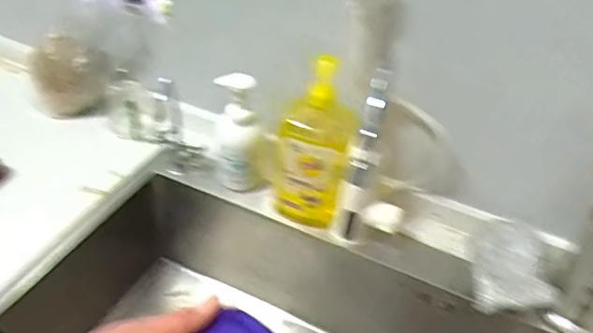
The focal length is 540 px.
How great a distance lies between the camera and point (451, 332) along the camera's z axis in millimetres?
1017

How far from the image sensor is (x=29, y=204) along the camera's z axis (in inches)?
33.39

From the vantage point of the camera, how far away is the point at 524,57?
0.690 meters

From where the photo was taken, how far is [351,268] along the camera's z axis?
105.1cm

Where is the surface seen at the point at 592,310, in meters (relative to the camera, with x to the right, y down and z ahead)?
(0.412, 0.200, 0.754)

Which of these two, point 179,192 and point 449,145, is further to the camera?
point 179,192

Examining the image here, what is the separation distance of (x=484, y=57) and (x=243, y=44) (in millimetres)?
693

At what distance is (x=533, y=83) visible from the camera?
69.9cm

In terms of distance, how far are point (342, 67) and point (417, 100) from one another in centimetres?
11.6

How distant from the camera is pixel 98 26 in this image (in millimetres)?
930

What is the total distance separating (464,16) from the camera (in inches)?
27.70

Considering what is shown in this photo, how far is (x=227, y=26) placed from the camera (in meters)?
1.219

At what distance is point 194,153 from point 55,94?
301 mm

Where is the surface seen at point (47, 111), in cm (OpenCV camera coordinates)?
(-47.6, -10.4, 103.4)

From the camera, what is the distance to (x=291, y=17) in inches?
51.35

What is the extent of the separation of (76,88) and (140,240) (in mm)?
323

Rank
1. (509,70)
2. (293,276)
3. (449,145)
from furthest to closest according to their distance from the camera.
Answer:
1. (293,276)
2. (449,145)
3. (509,70)

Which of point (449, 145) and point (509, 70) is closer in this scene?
point (509, 70)

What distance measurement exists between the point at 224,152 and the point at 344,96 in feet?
0.802

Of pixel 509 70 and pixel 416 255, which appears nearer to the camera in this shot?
pixel 509 70

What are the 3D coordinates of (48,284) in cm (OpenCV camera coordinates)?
(-34.3, 16.3, 74.8)

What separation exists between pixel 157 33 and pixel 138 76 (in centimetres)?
10.1

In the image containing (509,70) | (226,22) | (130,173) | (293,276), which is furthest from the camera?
(226,22)
